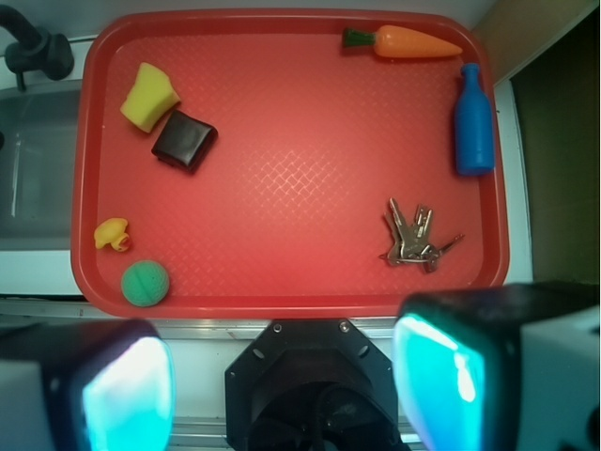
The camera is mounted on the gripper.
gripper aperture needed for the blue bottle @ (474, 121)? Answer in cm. That'd be about 3.3 cm.
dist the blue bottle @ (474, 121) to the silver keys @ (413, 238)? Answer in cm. Straight line: 12.3 cm.
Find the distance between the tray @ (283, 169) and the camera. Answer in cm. 29.8 cm from the camera.
